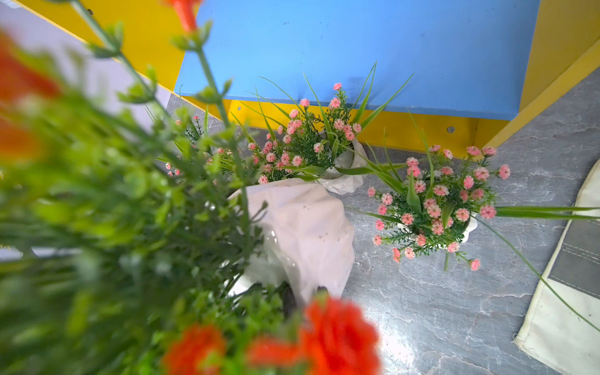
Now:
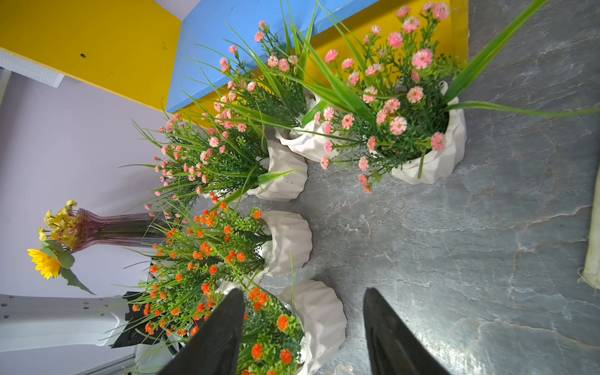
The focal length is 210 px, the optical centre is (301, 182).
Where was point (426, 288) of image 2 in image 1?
[408, 324]
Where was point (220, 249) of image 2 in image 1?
moved
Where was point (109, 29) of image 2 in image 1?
out of view
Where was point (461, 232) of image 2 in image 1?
[443, 289]
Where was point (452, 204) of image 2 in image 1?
[441, 266]
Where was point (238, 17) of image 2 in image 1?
[295, 41]
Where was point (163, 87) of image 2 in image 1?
[175, 64]
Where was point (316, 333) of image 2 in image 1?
hidden
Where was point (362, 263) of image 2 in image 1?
[358, 292]
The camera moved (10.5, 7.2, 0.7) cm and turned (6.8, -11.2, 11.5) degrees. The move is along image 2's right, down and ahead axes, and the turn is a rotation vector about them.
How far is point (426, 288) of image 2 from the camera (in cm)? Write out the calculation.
In image 1: (408, 324)
Lens distortion: small, but non-square pixels can throw off triangulation
Depth: about 23.3 cm
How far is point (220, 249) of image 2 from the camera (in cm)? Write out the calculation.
In image 1: it moved, so can't triangulate
Depth: about 23.2 cm
